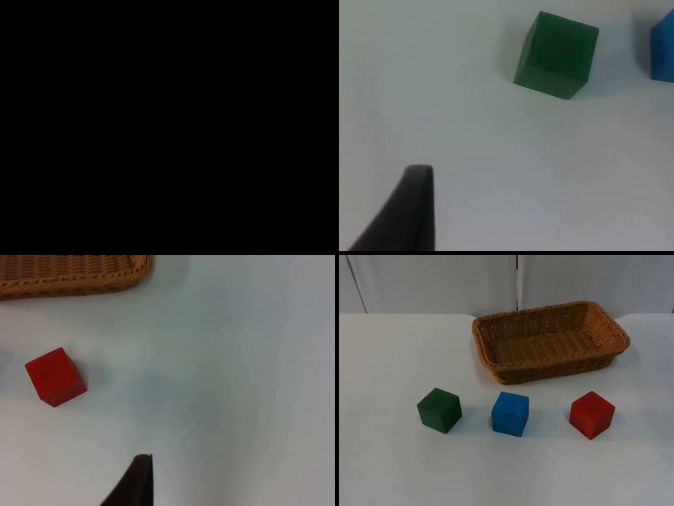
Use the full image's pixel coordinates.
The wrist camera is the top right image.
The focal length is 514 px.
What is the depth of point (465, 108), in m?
0.429
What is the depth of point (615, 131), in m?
0.433
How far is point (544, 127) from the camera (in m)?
0.429
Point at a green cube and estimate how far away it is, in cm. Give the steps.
Position in the image: (557, 55)
Edge pixels: (546, 94), (568, 19)
Span in the image = √((568 − 546)² + (94 − 19)²) = 78 px
Real span ≈ 6.5 cm
Distance = focal length × real span / span in the image = 514 × 6.5 / 78 = 42.8 cm
